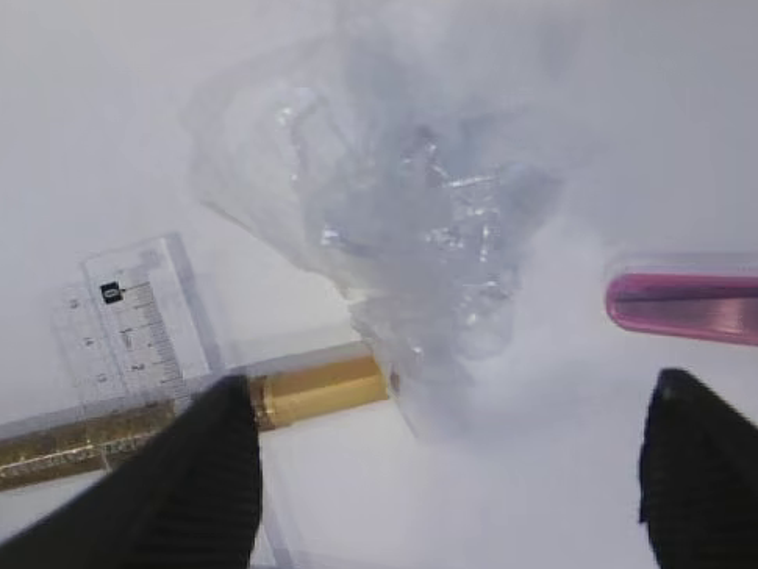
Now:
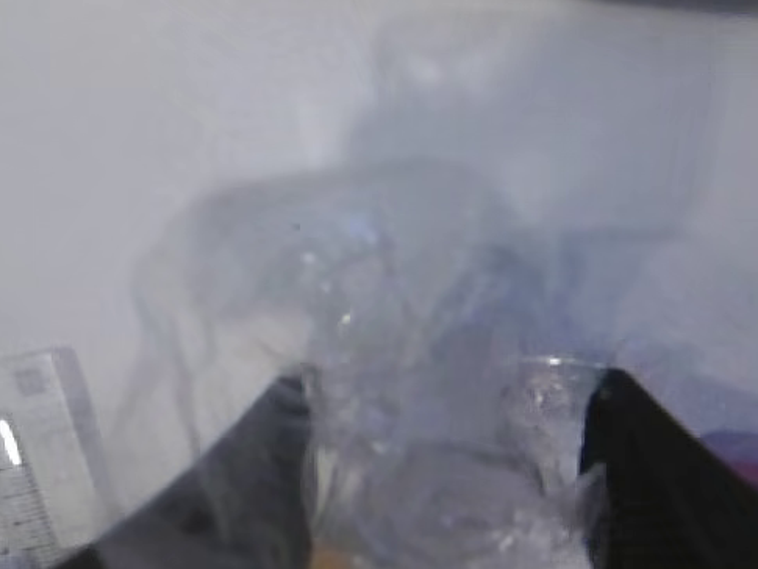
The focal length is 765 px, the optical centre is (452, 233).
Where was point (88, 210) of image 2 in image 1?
[184, 135]
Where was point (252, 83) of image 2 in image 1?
[286, 39]
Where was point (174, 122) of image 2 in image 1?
[237, 70]
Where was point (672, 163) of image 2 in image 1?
[565, 65]
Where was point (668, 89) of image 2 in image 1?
[556, 15]
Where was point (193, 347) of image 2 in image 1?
[258, 224]
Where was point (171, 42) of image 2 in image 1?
[233, 17]
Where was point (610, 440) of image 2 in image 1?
on the gripper
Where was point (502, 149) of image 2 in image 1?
[452, 67]
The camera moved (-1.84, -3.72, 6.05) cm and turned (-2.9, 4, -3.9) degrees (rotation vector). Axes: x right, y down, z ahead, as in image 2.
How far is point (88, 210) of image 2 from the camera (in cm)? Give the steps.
Same point in image 1: (184, 135)
Lens distortion: small
With the camera's turn undone = (184, 135) rotated by (2.9, -4, 3.9) degrees = (129, 72)
Parallax in y = 72 − 210 = -138 px
Pixels from centre = 72 − 233 = -161 px
Depth = (focal length × move down − pixels from centre × move ahead) ÷ parallax = (765 × (-3.72) − (-161) × 6.05) ÷ (-138) = (-2845.8 − (-974.05)) ÷ (-138) = -1871.75 ÷ (-138) = 13.6 cm
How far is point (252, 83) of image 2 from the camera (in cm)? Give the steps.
Same point in image 1: (286, 39)
Lens distortion: small
With the camera's turn undone = (286, 39) rotated by (2.9, -4, 3.9) degrees = (242, -20)
Parallax in y = -20 − 83 = -103 px
Pixels from centre = -20 − 233 = -253 px
Depth = (focal length × move down − pixels from centre × move ahead) ÷ parallax = (765 × (-3.72) − (-253) × 6.05) ÷ (-103) = (-2845.8 − (-1530.65)) ÷ (-103) = -1315.15 ÷ (-103) = 12.8 cm
